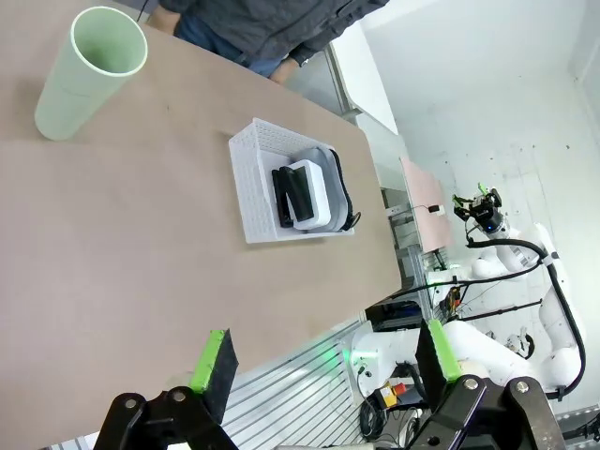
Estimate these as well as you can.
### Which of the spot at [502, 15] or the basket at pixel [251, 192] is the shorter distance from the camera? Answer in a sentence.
Between the spot at [502, 15] and the basket at pixel [251, 192], the one more in the foreground is the basket at pixel [251, 192].

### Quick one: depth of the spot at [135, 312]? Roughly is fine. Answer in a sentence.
The z-distance from the camera to the spot at [135, 312] is 38 cm.

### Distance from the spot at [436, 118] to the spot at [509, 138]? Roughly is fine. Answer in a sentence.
The spot at [436, 118] lies at a distance from the spot at [509, 138] of about 78 cm.

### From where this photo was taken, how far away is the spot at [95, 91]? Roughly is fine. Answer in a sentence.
In this image, the depth of the spot at [95, 91] is roughly 26 cm.

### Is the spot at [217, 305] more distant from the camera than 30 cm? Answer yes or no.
Yes.

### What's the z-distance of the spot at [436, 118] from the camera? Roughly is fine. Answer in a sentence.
The camera sees the spot at [436, 118] at a depth of 313 cm.

